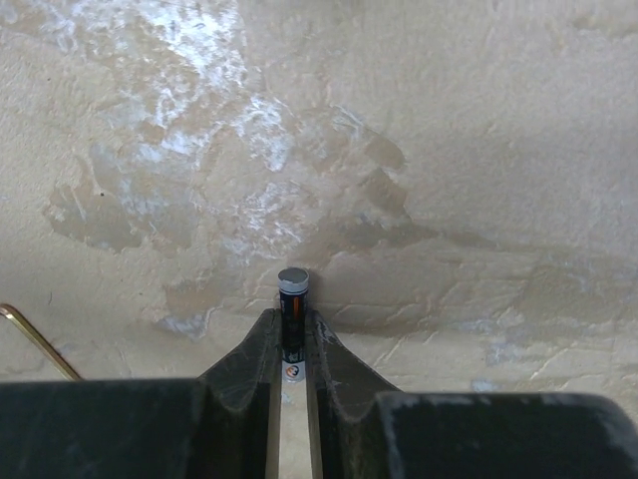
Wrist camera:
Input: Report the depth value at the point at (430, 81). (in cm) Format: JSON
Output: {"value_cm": 11}
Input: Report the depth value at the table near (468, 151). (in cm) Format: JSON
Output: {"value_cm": 12}
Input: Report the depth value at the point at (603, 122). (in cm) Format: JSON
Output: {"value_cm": 11}
